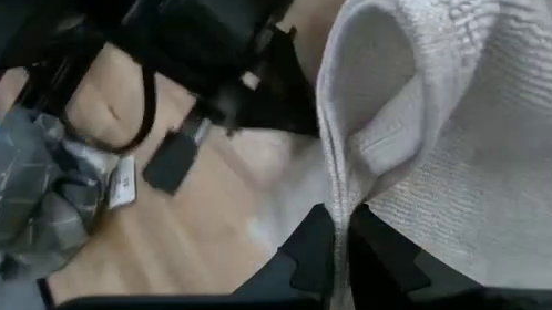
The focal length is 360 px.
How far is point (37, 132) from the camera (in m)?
0.36
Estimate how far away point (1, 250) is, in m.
0.35
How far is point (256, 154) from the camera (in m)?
0.28
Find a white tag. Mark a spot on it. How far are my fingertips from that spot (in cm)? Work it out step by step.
Where the fingertips would meet: pixel (341, 222), depth: about 10.9 cm
White tag: pixel (123, 188), depth: about 35.0 cm
Forward = object depth - fingertip depth = 35.0 - 10.9 = 24.1 cm
Right of the fingertips: about -18.9 cm
Down from the fingertips: about 0.9 cm
Straight-line distance = sqrt(forward^2 + right^2 + down^2) = sqrt(24.1^2 + (-18.9)^2 + 0.9^2) = 30.6 cm
